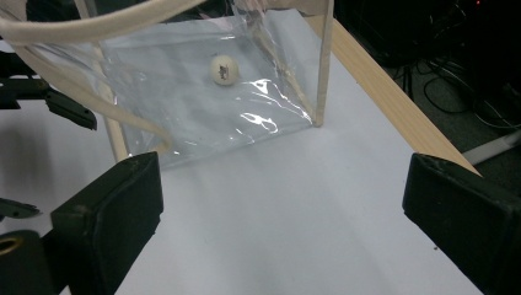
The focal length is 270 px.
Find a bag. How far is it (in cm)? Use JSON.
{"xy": [199, 73], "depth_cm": 37.5}
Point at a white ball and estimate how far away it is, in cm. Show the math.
Pixel: (223, 66)
Edge pixels: (224, 55), (224, 85)
Span in pixels = 85 - 55 = 30 px
Real span ≈ 3.8 cm
Distance from the camera = focal length · real span / span in pixels = 270 · 3.8 / 30 = 34.2 cm
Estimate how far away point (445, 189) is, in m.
0.075
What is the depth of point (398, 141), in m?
0.364
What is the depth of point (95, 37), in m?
0.126
